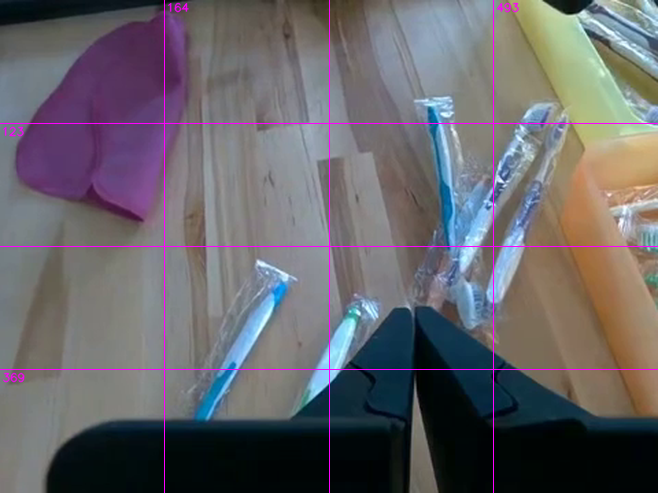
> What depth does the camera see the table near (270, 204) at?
That's 33.7 cm.
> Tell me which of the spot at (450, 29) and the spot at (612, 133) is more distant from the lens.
The spot at (450, 29) is further away.
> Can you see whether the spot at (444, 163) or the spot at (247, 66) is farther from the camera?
I'd go with the spot at (247, 66).
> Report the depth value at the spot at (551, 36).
The camera is 34.7 cm from the spot at (551, 36).
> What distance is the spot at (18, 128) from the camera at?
It's about 39.5 cm away.
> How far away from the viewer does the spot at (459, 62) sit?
Its depth is about 38.4 cm.
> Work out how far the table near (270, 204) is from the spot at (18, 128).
I'd say 23.2 cm.
